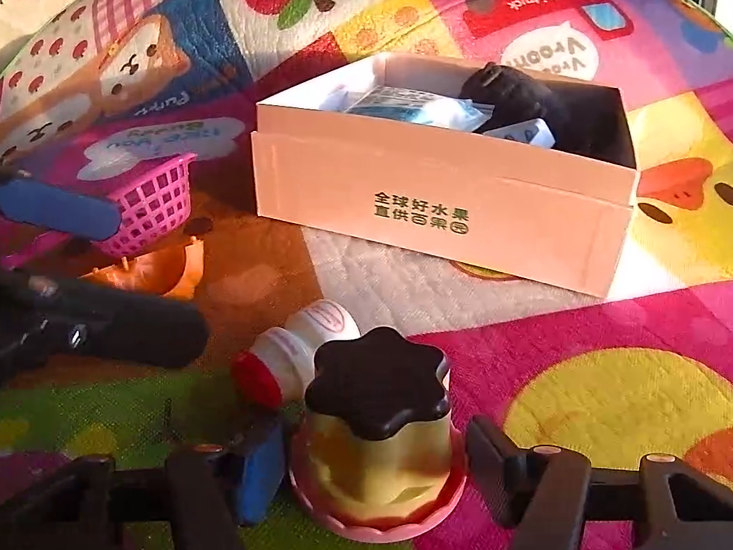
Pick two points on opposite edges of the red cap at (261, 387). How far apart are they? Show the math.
Physical span ≈ 2.2 cm
Opposite edges: (234, 358), (279, 407)
Span in the image = √((279 - 234)² + (407 - 358)²) = 67 px
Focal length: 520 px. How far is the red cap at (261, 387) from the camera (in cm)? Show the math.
Distance from the camera = focal length × physical span / span in the image = 520 × 2.2 / 67 = 17.1 cm
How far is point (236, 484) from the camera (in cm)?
9.3
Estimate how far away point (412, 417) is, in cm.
11.2
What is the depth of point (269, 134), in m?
0.262
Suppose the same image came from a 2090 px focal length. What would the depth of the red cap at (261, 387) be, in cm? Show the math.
Distance from the camera = focal length × physical span / span in the image = 2090 × 2.2 / 67 = 68.6 cm
